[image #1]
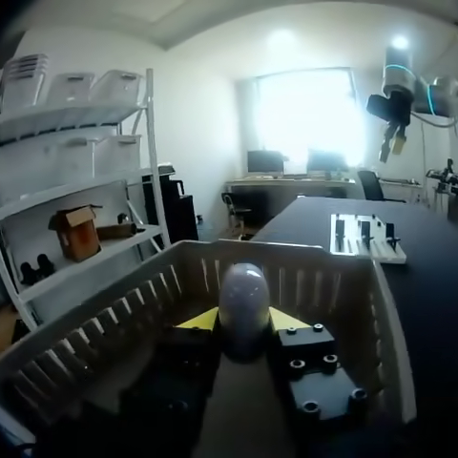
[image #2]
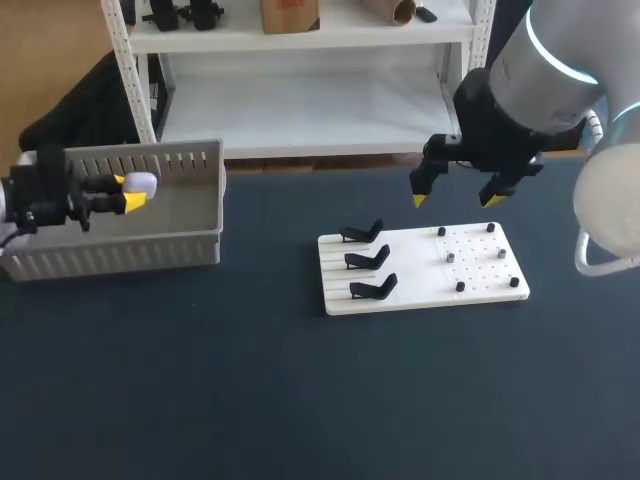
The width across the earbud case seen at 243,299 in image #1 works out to 25 millimeters.
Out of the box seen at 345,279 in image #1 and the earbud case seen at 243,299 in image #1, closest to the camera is the earbud case.
